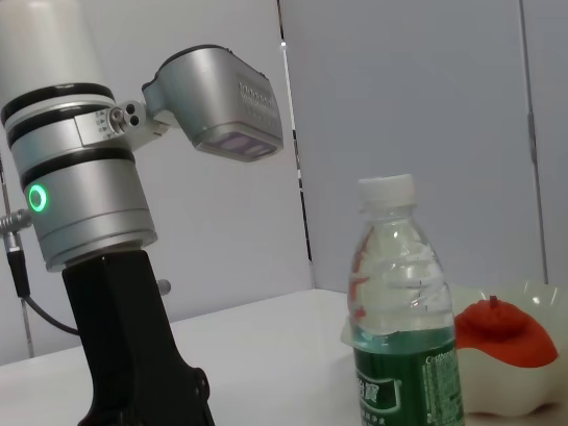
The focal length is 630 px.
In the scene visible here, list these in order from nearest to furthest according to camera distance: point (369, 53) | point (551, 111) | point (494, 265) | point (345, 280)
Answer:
point (551, 111) → point (494, 265) → point (369, 53) → point (345, 280)

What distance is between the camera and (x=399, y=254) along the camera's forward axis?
350 mm

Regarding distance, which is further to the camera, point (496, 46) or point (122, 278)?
point (496, 46)

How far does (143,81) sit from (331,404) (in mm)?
524

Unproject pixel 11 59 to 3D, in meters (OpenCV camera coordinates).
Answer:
(-0.140, -0.079, 0.326)

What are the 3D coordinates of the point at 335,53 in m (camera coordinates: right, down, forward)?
(0.067, -0.211, 0.837)

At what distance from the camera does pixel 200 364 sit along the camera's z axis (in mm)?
642

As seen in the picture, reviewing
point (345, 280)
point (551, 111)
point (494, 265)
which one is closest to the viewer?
point (551, 111)

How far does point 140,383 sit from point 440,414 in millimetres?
162

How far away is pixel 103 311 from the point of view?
0.319 metres

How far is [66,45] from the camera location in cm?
33.3

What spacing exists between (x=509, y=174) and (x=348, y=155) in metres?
0.255

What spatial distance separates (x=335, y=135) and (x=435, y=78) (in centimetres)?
19.6

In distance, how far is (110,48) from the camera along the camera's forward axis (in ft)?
2.689

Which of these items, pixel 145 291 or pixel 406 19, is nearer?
pixel 145 291

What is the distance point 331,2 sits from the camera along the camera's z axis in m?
0.828

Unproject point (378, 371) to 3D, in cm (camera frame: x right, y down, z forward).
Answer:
(5.2, 8.7, 34.9)

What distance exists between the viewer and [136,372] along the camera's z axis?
0.313 metres

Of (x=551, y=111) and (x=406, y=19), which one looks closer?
(x=551, y=111)

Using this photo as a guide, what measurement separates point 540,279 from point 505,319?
18.8cm

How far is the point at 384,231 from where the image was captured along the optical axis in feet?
1.167

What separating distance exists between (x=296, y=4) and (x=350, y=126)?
201 millimetres

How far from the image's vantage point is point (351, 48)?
809 mm
